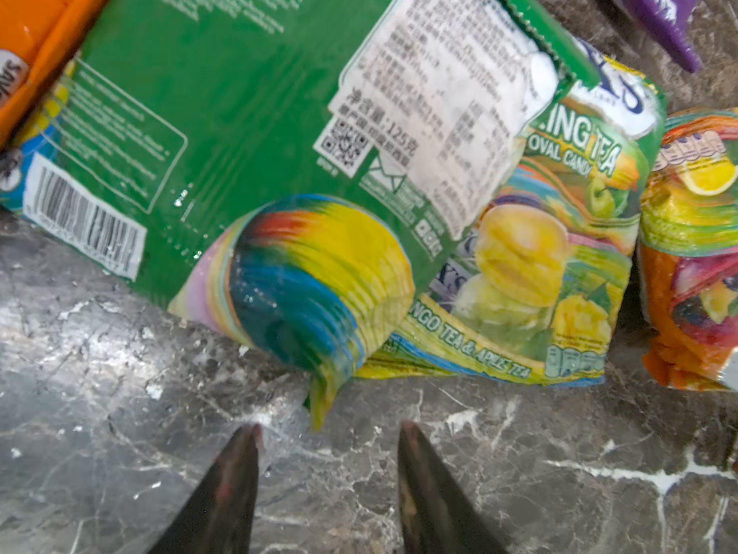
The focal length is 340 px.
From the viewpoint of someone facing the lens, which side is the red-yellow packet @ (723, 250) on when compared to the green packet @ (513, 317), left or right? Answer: left
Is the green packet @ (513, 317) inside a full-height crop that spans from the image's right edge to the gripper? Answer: yes
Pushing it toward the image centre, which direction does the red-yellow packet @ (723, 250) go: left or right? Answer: left
